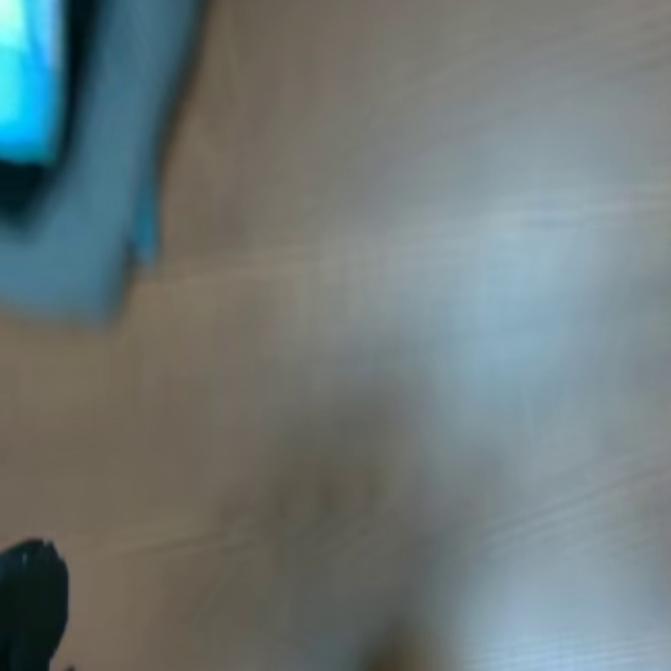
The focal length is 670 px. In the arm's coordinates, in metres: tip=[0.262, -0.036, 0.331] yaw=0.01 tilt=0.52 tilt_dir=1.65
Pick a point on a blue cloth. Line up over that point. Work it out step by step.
Blue cloth: pixel (48, 269)
Where the gripper would land: (409, 425)
Gap right in the image ≈ -0.215 m
Gap up in the image ≈ 0.094 m
Image right, in the arm's axes = (cos(yaw), sin(yaw)) = (cos(0.01), sin(0.01)) = (1.000, 0.010)
Image up, in the arm's axes = (-sin(yaw), cos(yaw)) = (-0.010, 1.000)
Move = gap right × image right + gap up × image up = -0.215 × (1.000, 0.010) + 0.094 × (-0.010, 1.000) = (-0.216, 0.092) m
Target = tip + move = (0.262, -0.036) + (-0.216, 0.092) = (0.046, 0.056) m
Distance to move = √((-0.216)² + 0.092²) = 0.235 m
Lined up already (within 0.02 m)? 0.235 ≥ 0.02, so no
